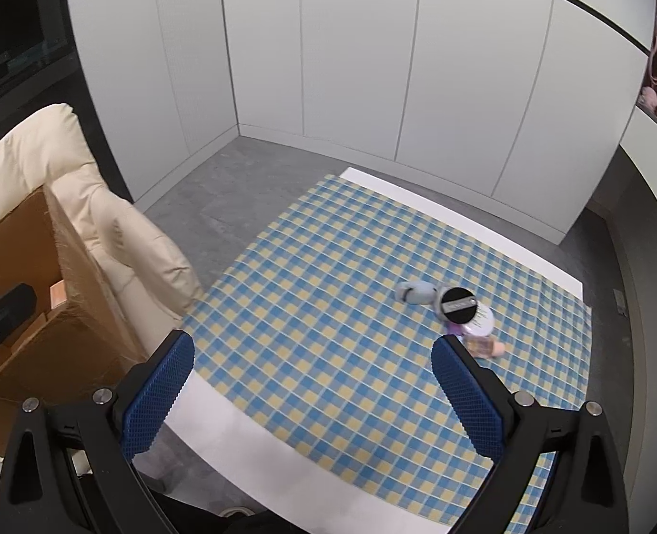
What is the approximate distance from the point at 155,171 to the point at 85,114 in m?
0.46

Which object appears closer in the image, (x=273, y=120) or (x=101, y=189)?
(x=101, y=189)

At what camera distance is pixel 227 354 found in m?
0.34

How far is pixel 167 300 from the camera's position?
386mm

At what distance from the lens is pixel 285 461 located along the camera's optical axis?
26.4 centimetres

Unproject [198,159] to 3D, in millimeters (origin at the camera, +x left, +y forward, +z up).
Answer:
(654, 1310, 541)

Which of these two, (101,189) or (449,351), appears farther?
(101,189)

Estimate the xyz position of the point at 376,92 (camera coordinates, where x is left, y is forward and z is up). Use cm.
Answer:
(-20.2, 102.5, 69.7)

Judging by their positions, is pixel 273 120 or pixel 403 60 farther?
pixel 273 120

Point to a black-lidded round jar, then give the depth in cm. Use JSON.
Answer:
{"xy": [459, 306], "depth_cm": 35.2}

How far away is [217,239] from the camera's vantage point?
1046 mm

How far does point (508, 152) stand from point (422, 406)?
1072 millimetres

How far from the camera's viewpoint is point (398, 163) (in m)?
1.24

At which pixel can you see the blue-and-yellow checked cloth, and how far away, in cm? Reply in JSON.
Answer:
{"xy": [358, 285], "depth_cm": 40.4}

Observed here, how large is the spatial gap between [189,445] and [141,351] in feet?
0.47

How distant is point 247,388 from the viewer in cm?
31.1

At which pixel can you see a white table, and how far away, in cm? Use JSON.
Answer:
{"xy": [262, 456], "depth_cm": 26.5}

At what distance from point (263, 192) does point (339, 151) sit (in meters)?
0.42

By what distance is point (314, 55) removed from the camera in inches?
39.14

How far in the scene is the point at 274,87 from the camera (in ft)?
3.90
